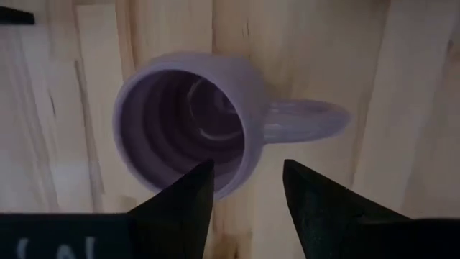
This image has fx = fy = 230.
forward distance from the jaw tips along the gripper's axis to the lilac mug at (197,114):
108 mm
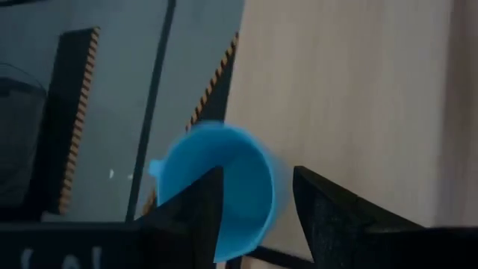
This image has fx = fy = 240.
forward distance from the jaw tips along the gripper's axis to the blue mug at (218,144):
78 mm
